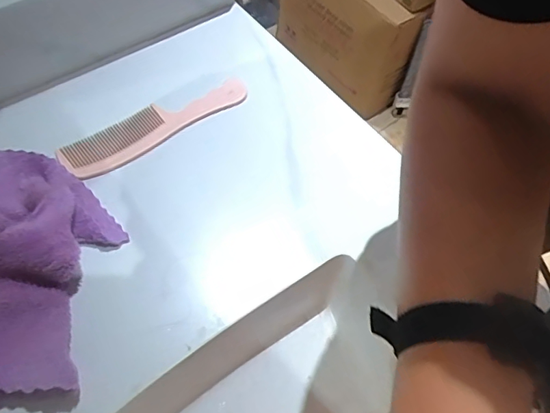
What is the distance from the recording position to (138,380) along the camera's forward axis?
15.24 inches

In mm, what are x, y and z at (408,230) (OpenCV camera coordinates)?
(80, 15, 290)

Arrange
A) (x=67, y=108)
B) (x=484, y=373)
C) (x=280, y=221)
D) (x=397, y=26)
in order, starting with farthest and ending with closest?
(x=397, y=26) → (x=67, y=108) → (x=280, y=221) → (x=484, y=373)

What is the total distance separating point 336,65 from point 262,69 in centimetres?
96.8

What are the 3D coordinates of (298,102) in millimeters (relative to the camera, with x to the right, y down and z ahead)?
(28, -121, 564)

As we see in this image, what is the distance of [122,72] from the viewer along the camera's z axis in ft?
1.827

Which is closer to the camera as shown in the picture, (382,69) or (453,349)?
(453,349)

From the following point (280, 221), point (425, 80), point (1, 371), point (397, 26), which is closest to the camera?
point (425, 80)

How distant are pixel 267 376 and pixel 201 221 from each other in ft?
0.542

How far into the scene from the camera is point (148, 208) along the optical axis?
47.0 cm

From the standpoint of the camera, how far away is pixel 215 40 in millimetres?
595

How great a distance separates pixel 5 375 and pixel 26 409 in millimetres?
33

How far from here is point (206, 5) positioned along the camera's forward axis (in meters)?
0.639

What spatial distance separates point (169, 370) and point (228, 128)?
26.4cm

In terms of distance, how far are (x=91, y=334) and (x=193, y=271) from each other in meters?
0.101

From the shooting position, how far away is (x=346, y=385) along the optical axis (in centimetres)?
49.6

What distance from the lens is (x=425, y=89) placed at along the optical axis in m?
0.313

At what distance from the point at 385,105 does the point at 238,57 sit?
3.530ft

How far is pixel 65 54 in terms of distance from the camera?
0.534 metres

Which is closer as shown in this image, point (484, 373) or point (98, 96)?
point (484, 373)

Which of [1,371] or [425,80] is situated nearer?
[425,80]

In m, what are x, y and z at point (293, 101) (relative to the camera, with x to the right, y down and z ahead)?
(0.021, -0.122, 0.563)

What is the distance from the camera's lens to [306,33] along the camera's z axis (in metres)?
1.507
